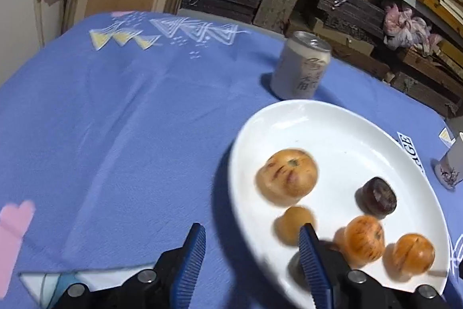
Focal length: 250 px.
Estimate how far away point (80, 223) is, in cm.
15.0
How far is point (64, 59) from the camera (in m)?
0.251
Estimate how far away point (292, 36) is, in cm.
27.9
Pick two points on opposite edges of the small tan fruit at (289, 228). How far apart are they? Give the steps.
Actual size ≈ 3.2 cm
Endpoints: (280, 239), (307, 208)
Size in the image = √((307 − 280)² + (239 − 208)²) = 41 px
